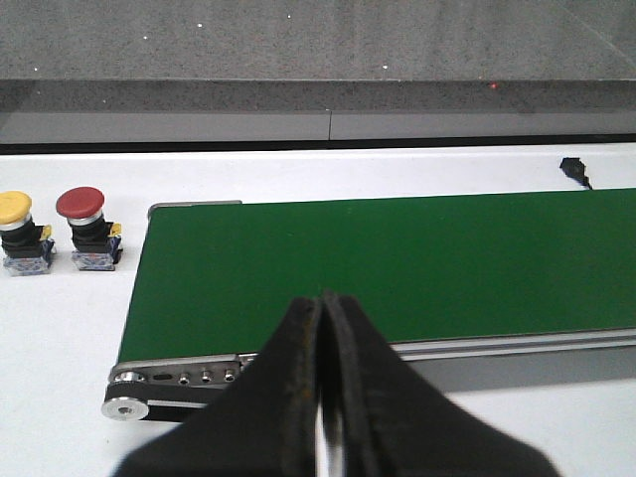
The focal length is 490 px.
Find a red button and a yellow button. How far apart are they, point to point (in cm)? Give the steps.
Red button: at (80, 206), depth ≈ 41.1 cm
Yellow button: at (17, 209), depth ≈ 40.6 cm
Offset in the image plane ≈ 5.0 cm
Depth offset = 41.1 − 40.6 = 0.5 cm
Total distance = √(offset in the image plane² + depth offset²) = √(5.0² + 0.5²) = 5.0 cm
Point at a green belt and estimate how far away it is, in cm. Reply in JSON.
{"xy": [397, 262], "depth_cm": 38.4}
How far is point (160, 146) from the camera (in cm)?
60.1
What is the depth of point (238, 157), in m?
0.598
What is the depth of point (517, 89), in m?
0.572
